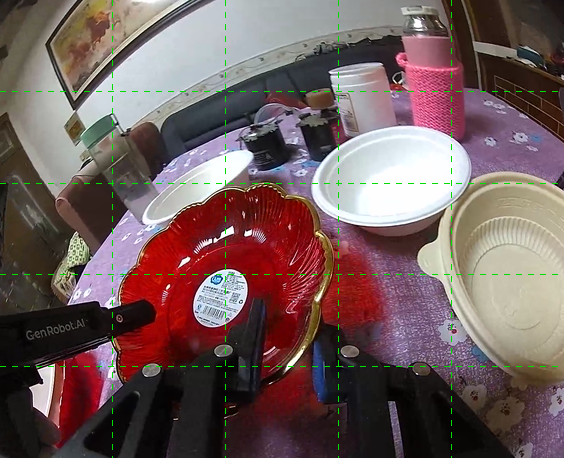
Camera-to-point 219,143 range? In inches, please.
22.2
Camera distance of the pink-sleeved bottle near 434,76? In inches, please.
7.5
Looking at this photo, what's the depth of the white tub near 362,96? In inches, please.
10.8
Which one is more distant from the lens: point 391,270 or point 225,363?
point 391,270
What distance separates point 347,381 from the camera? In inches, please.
2.5
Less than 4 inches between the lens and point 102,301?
nope
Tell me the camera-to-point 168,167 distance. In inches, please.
23.2
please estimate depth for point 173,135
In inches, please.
55.5
